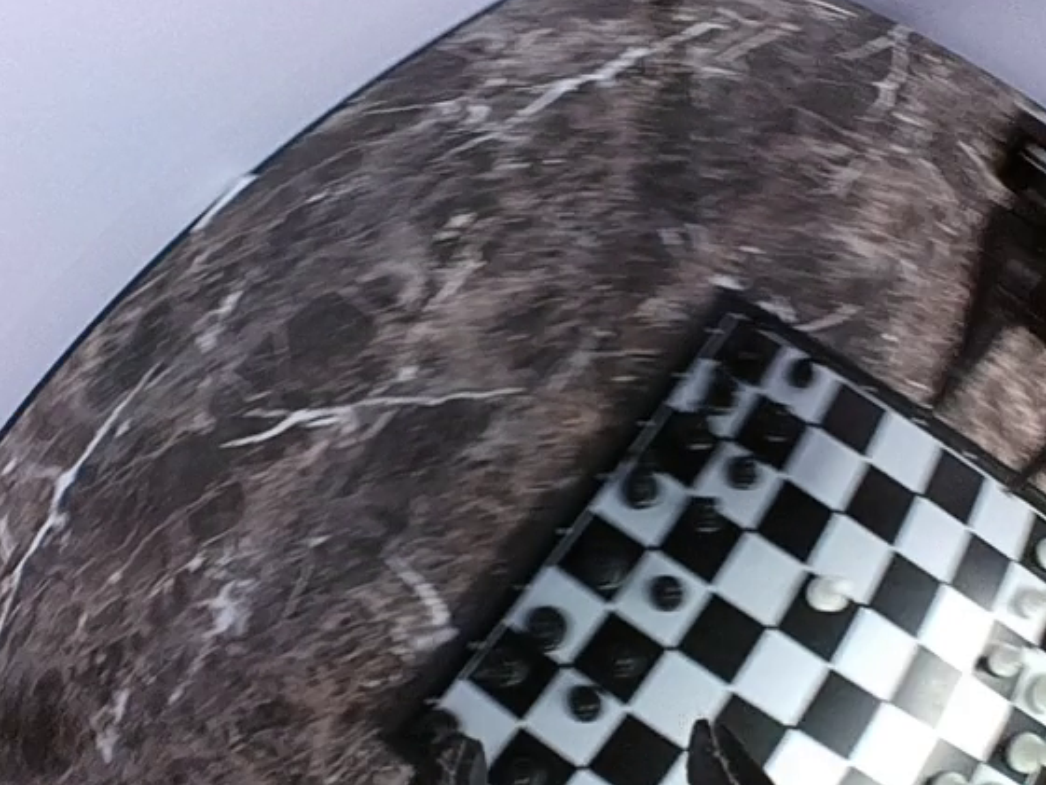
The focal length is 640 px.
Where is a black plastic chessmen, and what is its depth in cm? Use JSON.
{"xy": [545, 621], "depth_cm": 26.3}
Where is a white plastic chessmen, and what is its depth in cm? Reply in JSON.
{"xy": [1030, 752], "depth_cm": 21.2}
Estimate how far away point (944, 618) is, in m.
0.25
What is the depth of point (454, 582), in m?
0.29
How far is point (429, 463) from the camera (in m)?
0.32
